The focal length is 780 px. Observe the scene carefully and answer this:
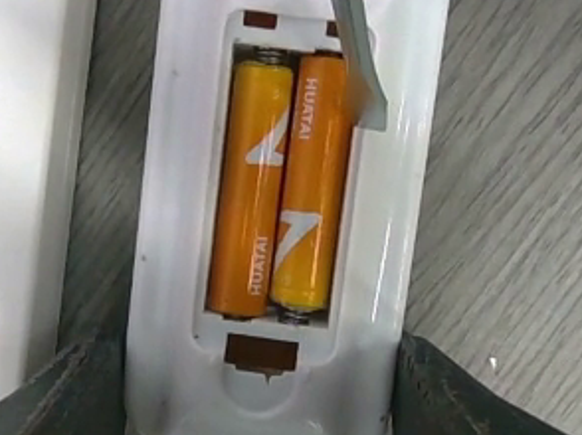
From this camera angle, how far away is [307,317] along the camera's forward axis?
13.7 cm

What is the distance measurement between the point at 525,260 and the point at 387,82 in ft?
0.155

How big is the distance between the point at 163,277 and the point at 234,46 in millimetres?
41

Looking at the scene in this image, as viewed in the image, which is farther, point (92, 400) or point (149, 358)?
point (149, 358)

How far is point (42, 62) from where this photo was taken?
5.05 inches

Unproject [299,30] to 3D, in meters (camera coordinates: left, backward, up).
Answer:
(-0.001, -0.130, 0.031)

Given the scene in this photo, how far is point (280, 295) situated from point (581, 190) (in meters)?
0.062

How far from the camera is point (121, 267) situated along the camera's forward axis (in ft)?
0.495

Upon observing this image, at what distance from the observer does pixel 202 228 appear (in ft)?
0.435

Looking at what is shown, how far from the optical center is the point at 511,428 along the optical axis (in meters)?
0.095

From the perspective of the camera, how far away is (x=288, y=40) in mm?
130

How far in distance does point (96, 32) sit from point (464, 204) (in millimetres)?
77

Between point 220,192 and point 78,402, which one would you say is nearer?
point 78,402

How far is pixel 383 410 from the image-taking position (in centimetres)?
13.8

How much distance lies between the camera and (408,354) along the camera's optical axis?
5.10 inches

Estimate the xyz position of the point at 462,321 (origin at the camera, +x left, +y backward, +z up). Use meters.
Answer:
(-0.033, -0.151, -0.020)

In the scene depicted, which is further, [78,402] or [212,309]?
[212,309]

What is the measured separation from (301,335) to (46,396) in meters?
0.046

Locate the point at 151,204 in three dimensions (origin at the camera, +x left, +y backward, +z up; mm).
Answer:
(24, -134, 2)

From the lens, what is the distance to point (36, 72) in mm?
129
